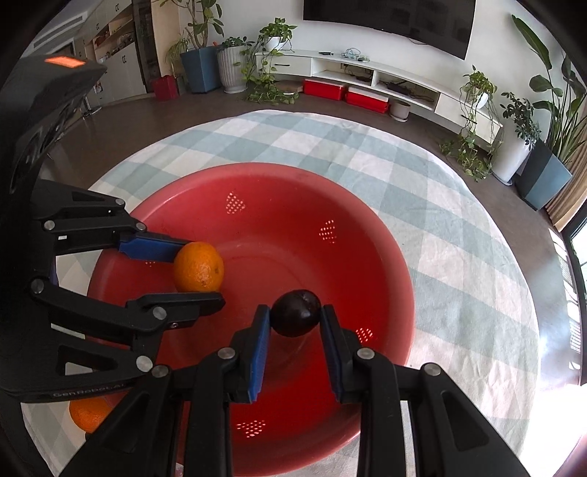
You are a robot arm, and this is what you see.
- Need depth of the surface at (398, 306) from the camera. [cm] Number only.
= 10.5
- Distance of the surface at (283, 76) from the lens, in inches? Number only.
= 62.1
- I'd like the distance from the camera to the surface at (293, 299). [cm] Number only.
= 11.6
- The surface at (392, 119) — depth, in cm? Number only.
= 143.2
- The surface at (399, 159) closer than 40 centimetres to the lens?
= Yes.
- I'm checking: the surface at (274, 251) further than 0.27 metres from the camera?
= No.
